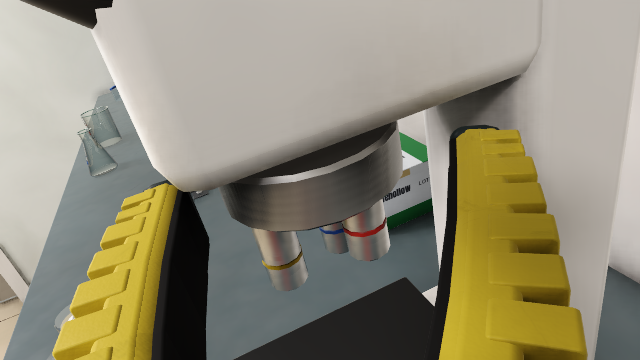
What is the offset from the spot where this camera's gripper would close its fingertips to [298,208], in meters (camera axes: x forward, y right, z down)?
(-0.015, -0.006, 0.003)

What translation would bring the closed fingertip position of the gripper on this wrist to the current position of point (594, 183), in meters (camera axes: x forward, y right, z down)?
(0.027, 0.110, -0.004)

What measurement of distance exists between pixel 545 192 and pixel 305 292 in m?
0.37

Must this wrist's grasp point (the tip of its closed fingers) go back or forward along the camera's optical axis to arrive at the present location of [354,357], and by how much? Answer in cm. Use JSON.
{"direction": "forward", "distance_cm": 10.9}

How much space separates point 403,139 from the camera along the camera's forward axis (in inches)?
23.92

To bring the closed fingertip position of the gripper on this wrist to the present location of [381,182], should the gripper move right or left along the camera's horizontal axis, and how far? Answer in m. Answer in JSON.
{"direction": "right", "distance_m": 0.019}

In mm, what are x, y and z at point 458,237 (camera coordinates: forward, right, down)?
(87, 29, 12)

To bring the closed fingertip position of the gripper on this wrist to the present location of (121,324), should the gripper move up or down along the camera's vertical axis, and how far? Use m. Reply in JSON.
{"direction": "down", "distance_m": 0.024}

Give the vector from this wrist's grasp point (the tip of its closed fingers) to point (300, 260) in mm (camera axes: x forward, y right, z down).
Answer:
(24, -8, 26)

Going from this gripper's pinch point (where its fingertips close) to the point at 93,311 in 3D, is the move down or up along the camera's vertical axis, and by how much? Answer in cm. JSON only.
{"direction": "down", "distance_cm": 2.4}

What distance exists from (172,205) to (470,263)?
8.9 cm

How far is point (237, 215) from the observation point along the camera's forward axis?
0.456ft

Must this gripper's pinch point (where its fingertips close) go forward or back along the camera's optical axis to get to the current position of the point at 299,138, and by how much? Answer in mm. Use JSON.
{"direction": "back", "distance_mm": 28}

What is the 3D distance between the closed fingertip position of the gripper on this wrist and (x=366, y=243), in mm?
25

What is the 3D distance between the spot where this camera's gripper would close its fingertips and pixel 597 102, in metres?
0.10

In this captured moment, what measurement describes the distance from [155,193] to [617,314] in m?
0.42

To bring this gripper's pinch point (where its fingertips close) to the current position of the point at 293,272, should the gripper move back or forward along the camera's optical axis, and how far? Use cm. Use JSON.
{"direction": "forward", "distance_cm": 2.2}

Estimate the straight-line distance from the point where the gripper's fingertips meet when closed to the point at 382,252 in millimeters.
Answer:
33

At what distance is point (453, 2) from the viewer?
0.372ft

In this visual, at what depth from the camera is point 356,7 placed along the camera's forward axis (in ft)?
0.34
